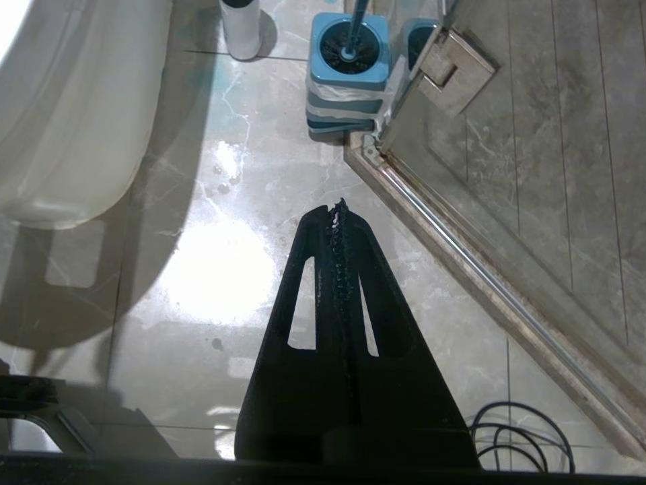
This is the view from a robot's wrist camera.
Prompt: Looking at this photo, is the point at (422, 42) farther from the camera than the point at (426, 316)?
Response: nope

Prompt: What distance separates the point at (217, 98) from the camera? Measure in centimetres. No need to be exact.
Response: 71

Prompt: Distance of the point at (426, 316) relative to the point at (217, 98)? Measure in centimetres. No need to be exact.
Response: 48

